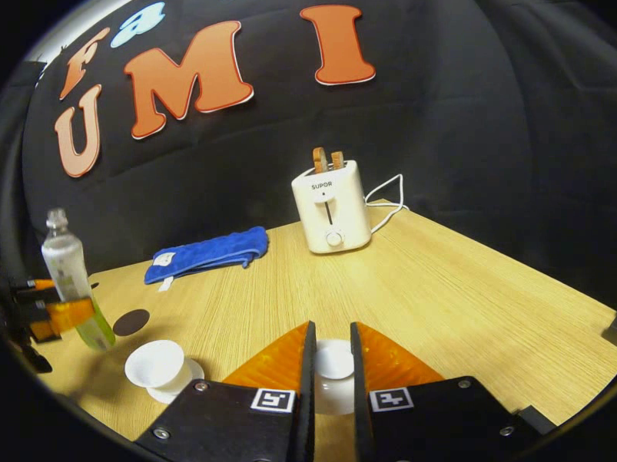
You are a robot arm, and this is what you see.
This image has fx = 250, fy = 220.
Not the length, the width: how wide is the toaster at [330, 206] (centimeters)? The span of the toaster at [330, 206] from edge to edge is 12.2cm.
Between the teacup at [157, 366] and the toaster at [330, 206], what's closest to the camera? Comparing the teacup at [157, 366] and the toaster at [330, 206], the smaller distance from the camera belongs to the teacup.
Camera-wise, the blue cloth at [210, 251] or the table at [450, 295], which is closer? Comparing the blue cloth at [210, 251] and the table at [450, 295], the smaller distance from the camera belongs to the table.
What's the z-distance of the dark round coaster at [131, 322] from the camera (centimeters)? In camera coordinates, the dark round coaster at [131, 322] has a depth of 31.5cm.
